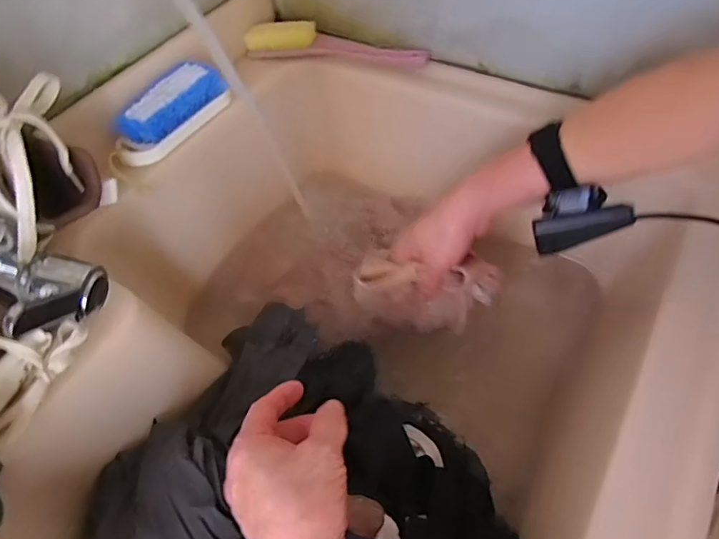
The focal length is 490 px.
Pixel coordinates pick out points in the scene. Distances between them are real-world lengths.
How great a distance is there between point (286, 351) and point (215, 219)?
18.3 cm

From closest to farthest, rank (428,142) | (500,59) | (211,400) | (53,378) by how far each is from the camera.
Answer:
1. (53,378)
2. (211,400)
3. (500,59)
4. (428,142)

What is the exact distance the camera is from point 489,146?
585 mm

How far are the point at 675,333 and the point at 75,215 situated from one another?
54.5 cm

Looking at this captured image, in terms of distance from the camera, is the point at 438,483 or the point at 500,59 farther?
the point at 500,59

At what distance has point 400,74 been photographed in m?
0.59

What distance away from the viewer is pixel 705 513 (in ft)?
1.37

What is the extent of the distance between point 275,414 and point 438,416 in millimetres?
226

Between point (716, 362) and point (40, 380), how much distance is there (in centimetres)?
56.1

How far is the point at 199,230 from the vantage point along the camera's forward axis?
581 mm

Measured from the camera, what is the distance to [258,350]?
0.54 metres

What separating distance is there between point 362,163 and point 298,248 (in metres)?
0.15

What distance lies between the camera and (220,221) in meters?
0.59

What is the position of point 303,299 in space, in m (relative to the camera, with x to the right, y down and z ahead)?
(-0.074, 0.039, 0.641)

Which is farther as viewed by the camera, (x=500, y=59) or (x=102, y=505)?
(x=500, y=59)

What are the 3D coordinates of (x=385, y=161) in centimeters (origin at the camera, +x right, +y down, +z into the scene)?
(3.4, -14.4, 65.8)

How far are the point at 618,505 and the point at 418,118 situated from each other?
1.483ft

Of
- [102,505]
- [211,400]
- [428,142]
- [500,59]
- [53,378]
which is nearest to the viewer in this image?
[53,378]

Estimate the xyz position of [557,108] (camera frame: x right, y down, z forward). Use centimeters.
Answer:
(21.2, -17.3, 52.8)

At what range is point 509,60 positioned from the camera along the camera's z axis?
0.54 meters

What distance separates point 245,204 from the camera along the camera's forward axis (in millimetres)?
600

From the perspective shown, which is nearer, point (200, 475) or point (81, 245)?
point (200, 475)

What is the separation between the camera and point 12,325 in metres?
0.27
